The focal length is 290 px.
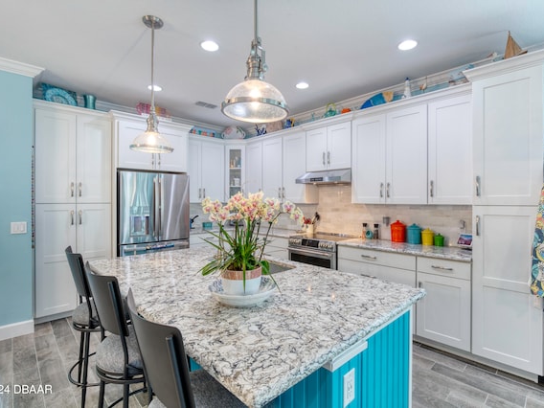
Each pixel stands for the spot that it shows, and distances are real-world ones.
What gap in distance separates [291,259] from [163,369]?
3077 mm

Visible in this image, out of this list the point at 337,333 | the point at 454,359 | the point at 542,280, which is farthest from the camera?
the point at 454,359

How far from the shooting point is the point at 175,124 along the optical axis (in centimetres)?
423

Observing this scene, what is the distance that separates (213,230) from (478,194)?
12.5 feet

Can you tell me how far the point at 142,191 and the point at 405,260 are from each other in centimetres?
327

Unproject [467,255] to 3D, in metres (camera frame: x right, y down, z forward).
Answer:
(1.77, 0.46, 2.53)

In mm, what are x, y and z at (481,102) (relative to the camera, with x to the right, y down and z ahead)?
(1771, -854, 2366)

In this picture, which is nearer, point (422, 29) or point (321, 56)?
point (422, 29)

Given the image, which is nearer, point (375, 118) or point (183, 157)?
point (375, 118)

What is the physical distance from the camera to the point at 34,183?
3331 mm

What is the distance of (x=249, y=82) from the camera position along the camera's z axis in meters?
1.51

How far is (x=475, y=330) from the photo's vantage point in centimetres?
239

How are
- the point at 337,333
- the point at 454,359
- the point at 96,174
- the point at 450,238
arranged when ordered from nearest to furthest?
the point at 337,333 < the point at 454,359 < the point at 450,238 < the point at 96,174

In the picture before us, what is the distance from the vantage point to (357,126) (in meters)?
3.55

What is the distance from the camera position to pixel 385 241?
337 cm

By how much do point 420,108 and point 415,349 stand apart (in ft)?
7.95

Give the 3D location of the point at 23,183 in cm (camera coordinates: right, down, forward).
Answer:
(-259, -21, 308)

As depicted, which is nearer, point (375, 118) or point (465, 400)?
point (465, 400)

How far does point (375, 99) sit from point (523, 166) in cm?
178

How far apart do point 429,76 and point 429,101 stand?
1.37 feet

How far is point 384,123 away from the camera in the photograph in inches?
130

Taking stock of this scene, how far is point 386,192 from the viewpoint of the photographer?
3.28 meters

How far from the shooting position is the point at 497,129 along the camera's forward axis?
2.29m
